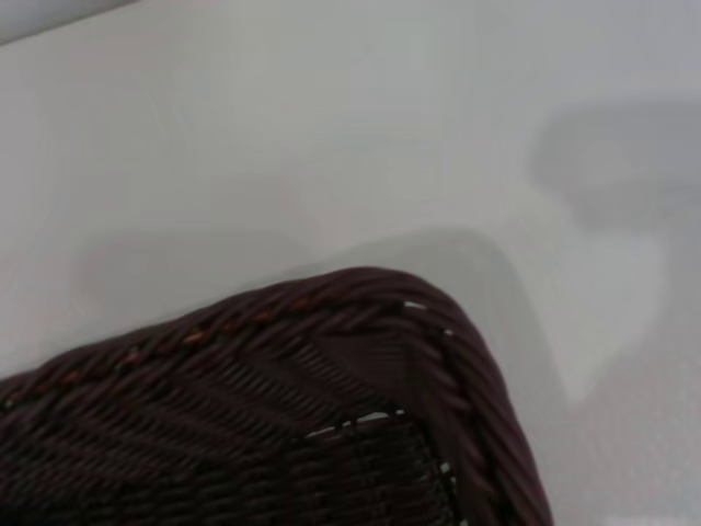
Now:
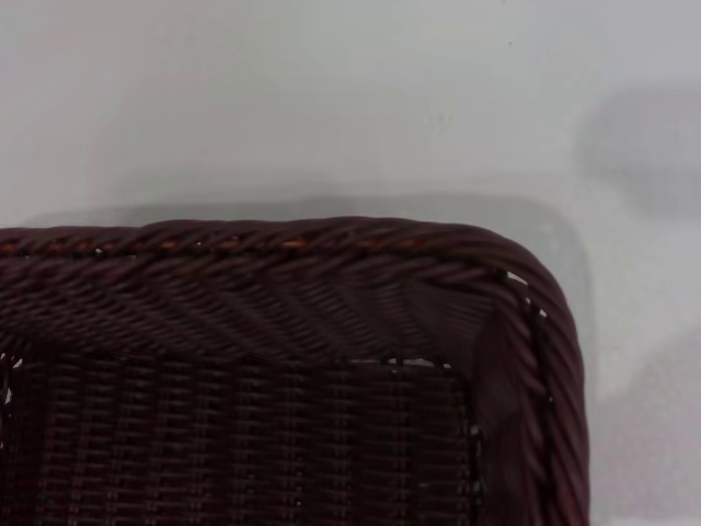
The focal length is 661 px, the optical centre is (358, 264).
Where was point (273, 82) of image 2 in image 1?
[205, 181]
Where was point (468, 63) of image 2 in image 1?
[390, 151]
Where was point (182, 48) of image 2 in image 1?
[113, 153]
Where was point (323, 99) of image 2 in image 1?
[255, 194]
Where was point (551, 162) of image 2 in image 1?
[477, 243]
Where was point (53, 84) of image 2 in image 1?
out of view
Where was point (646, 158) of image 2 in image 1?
[564, 233]
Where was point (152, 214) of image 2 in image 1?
[94, 321]
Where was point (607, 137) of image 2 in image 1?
[526, 215]
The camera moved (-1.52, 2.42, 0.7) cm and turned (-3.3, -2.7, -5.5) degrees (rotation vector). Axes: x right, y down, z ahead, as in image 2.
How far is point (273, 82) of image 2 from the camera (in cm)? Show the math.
Match in image 1: (205, 181)
Lens distortion: small
With the camera's turn undone = (205, 181) rotated by (3.3, 2.7, 5.5) degrees = (247, 130)
Parallax in y = 130 - 82 = 48 px
Pixels from centre = 130 - 264 = -134 px
Depth = (focal length * move down - pixels from centre * move ahead) / parallax = (661 * 2.42 - (-134) * 0.7) / 48 = (1599.62 - (-93.8)) / 48 = 1693.42 / 48 = 35.3 cm
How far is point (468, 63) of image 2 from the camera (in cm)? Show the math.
Match in image 1: (390, 151)
Lens distortion: small
With the camera's turn undone = (390, 151) rotated by (3.3, 2.7, 5.5) degrees = (435, 116)
Parallax in y = 116 - 63 = 53 px
Pixels from centre = 116 - 264 = -148 px
Depth = (focal length * move down - pixels from centre * move ahead) / parallax = (661 * 2.42 - (-148) * 0.7) / 53 = (1599.62 - (-103.6)) / 53 = 1703.22 / 53 = 32.1 cm
